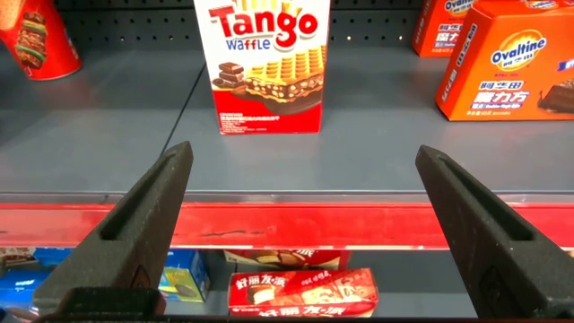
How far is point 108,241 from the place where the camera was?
73mm

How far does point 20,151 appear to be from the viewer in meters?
0.28

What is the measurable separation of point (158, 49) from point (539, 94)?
48.3 centimetres

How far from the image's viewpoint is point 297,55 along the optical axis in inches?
9.62

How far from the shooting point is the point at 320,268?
22.20 inches

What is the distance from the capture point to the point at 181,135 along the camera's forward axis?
0.29 m

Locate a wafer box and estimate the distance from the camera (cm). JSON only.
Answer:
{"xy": [265, 63], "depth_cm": 24.9}

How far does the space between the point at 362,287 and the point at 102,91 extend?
1.607ft

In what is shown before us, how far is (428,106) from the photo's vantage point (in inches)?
12.83

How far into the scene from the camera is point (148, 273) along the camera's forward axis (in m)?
0.08

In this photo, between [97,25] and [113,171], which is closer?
[113,171]

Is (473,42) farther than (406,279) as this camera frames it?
No

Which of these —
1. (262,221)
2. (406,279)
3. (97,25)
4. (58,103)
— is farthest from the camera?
(406,279)

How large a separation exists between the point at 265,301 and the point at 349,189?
341mm

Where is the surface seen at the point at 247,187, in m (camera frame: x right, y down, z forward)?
(-0.031, 0.022, 0.239)

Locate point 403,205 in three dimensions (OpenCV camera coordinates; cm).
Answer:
(9.2, 3.5, 22.8)

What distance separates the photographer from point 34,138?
29.4 centimetres

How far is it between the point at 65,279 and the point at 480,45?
0.31m
